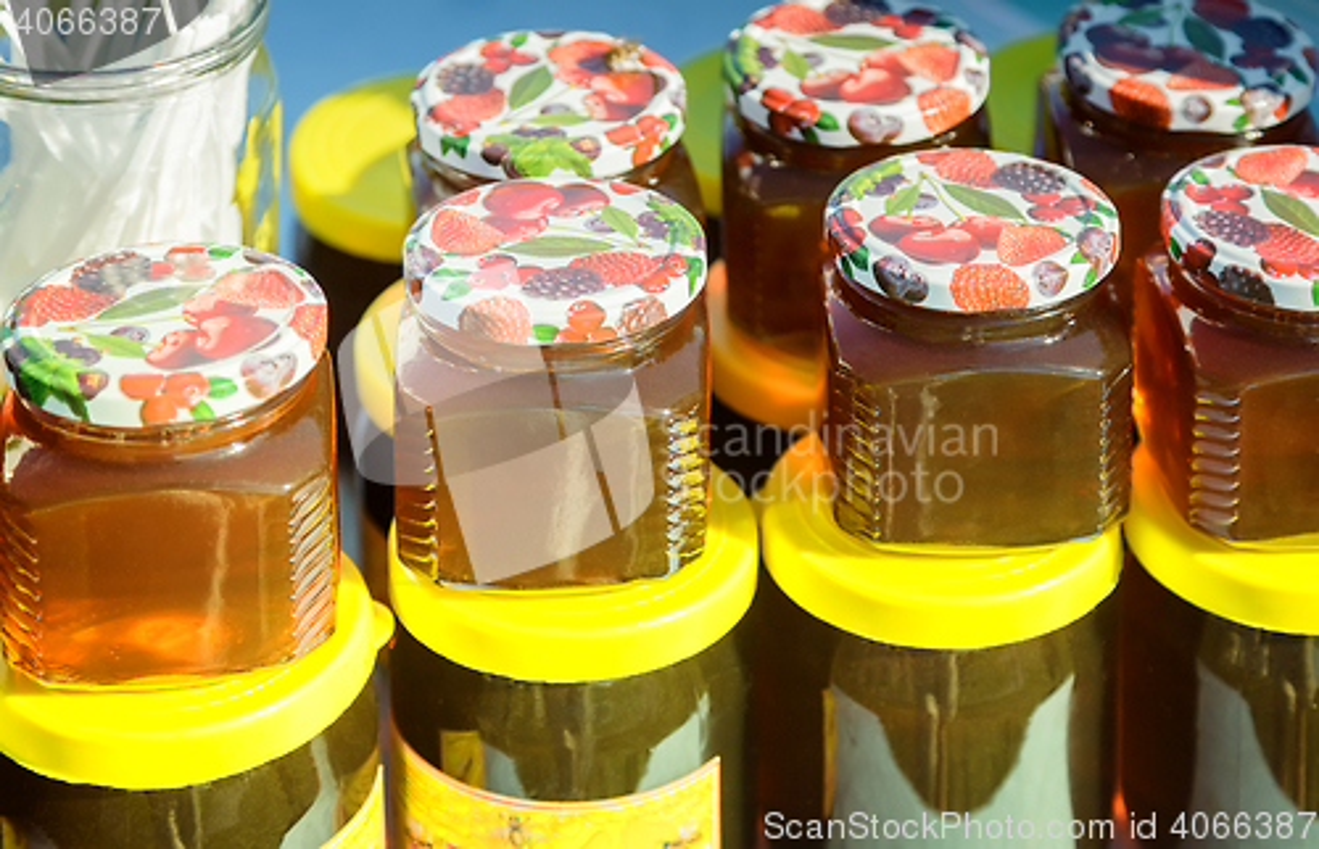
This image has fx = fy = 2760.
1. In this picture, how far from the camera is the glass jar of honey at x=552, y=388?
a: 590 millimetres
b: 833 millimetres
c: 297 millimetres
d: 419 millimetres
a
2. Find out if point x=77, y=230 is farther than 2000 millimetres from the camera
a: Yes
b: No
b
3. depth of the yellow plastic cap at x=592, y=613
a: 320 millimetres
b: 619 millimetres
b
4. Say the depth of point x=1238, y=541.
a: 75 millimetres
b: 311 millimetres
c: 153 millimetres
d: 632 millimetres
d
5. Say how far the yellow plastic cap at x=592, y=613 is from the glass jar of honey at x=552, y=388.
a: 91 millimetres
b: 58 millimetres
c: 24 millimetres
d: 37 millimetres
b
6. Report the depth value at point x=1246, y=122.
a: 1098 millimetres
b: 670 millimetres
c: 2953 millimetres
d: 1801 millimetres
b
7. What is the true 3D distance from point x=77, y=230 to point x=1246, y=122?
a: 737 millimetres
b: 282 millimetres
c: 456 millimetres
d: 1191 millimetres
b
